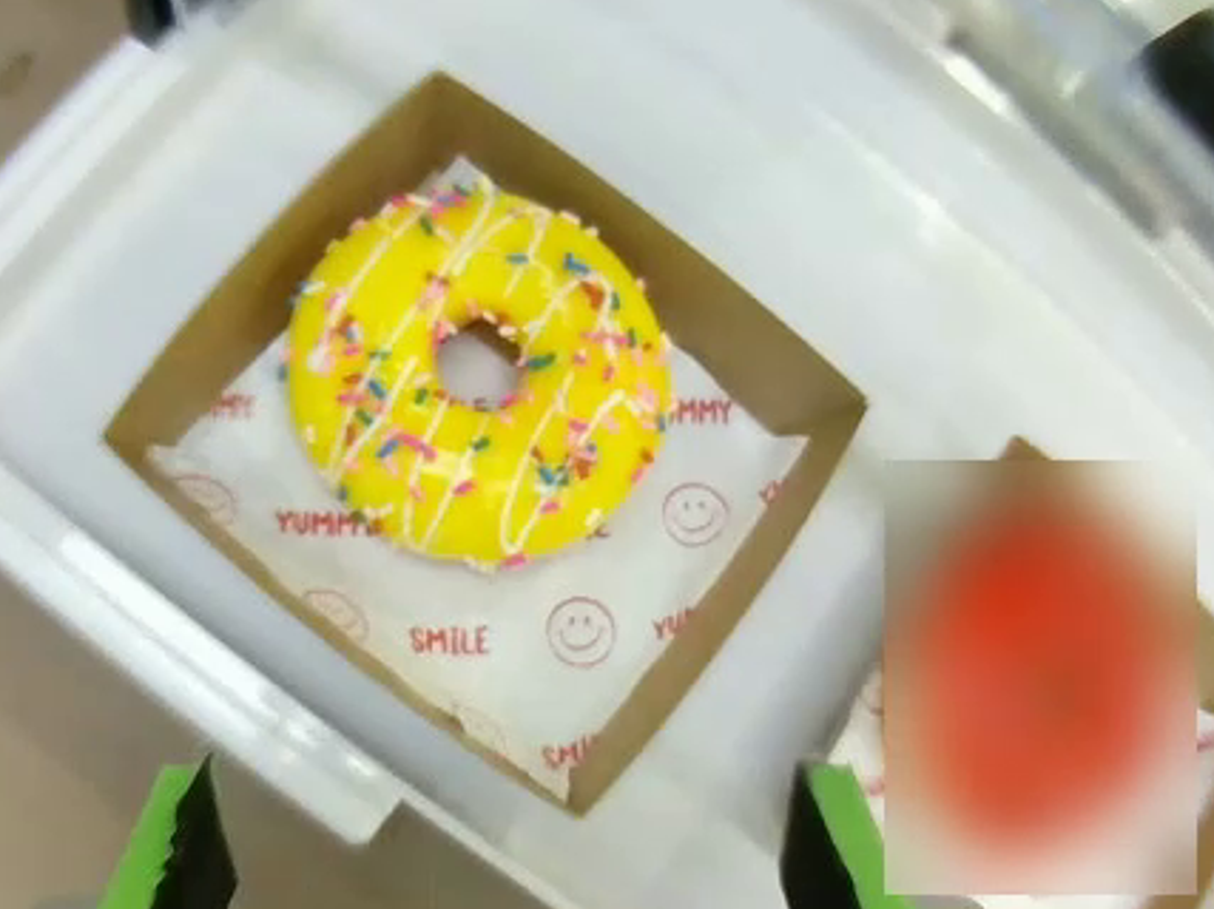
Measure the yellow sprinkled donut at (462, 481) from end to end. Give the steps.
Real size: about 9.0 cm
Edges: (325, 257), (630, 490)
Size in pixels = sqrt((630 - 325)^2 + (490 - 257)^2) = 384 px
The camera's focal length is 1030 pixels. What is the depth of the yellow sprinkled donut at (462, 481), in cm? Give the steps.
Depth = focal length * real size / size in pixels = 1030 * 9.0 / 384 = 24.1 cm
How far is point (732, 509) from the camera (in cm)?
26.9
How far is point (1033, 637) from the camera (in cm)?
24.1
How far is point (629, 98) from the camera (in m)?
0.28
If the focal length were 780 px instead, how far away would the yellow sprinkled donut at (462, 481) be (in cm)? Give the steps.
Depth = focal length * real size / size in pixels = 780 * 9.0 / 384 = 18.3 cm
